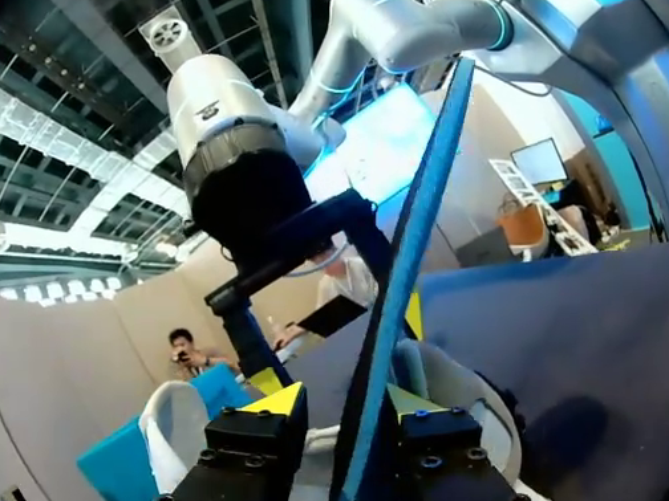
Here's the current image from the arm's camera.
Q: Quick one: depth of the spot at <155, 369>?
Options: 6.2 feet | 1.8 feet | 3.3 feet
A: 6.2 feet
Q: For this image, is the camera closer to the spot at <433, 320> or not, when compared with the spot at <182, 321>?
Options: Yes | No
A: Yes
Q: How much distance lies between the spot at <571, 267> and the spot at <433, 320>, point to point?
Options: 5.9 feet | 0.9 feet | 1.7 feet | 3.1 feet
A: 0.9 feet
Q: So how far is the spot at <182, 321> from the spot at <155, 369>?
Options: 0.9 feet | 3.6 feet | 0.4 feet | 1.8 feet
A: 1.8 feet
